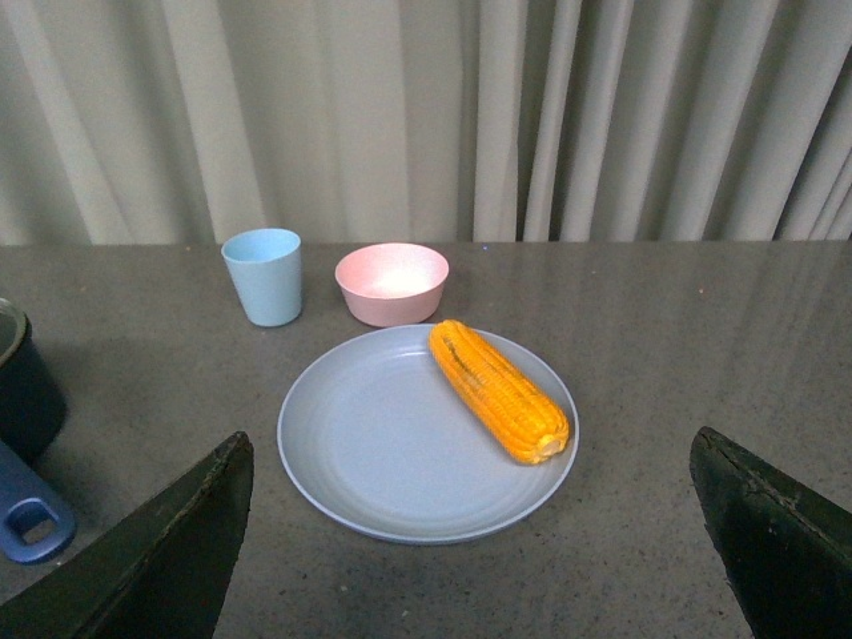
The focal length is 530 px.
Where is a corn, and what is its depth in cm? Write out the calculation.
Location: (499, 389)
Endpoints: (475, 413), (517, 369)
Size in the image = sqrt((517 - 475)^2 + (413 - 369)^2) = 61 px
Actual size ≈ 4.7 cm
Depth = focal length * actual size / size in the image = 530 * 4.7 / 61 = 40.8 cm
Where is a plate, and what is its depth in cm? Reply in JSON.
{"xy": [361, 454], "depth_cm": 40.0}
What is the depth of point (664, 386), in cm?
47.4
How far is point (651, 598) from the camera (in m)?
0.311
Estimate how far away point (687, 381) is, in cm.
47.9
